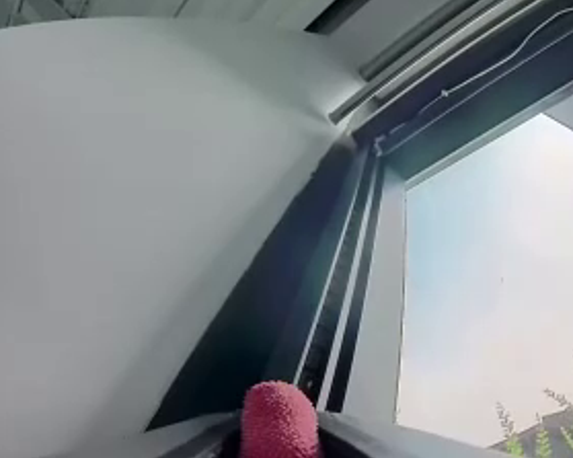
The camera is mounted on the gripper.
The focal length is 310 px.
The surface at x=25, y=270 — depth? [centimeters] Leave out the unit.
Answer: 11.0
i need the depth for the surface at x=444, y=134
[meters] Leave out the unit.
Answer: 0.401
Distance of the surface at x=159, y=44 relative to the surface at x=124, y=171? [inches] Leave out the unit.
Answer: 6.5
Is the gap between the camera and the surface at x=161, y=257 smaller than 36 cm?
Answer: yes
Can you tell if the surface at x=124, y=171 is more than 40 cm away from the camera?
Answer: no
